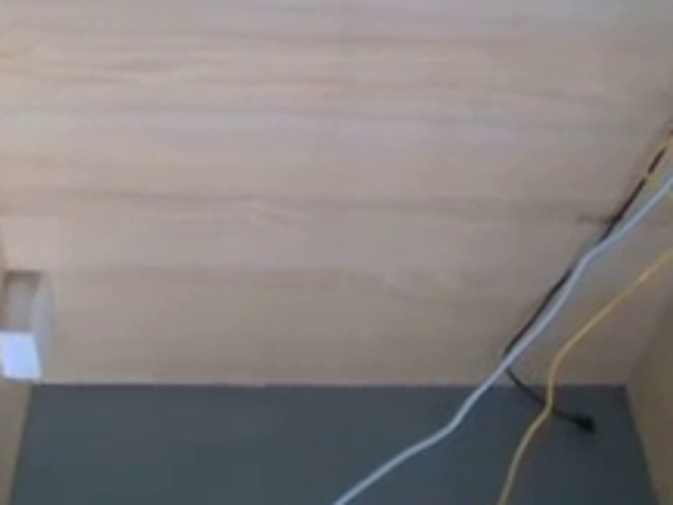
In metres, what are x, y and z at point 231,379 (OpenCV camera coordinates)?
(-0.120, 0.150, 1.219)

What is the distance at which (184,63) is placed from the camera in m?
0.88

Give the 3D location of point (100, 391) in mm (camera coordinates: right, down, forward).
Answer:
(-269, 162, 1201)

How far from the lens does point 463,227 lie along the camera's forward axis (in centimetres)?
105.9

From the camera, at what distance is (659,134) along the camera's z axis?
3.228 feet

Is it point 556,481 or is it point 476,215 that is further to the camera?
point 556,481

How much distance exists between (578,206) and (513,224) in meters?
0.07

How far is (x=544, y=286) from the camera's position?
1.14 m

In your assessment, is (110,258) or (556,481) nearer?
(110,258)

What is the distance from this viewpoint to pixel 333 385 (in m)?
1.24

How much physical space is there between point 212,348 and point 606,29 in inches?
21.83

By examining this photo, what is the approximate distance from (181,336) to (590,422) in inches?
19.17

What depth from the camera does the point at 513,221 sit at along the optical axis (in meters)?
1.06

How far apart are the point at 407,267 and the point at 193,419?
0.31 meters

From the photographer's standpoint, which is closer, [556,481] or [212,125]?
[212,125]

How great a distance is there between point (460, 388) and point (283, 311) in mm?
253

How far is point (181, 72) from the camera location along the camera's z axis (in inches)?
34.98

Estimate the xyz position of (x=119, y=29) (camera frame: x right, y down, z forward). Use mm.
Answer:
(-177, -183, 850)

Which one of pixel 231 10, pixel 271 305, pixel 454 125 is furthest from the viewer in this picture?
pixel 271 305

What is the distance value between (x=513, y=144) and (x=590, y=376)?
0.40 m

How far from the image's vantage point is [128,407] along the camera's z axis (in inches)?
46.99

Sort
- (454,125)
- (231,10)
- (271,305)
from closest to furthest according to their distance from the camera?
(231,10) < (454,125) < (271,305)

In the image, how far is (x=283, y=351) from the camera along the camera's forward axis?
119.1 centimetres
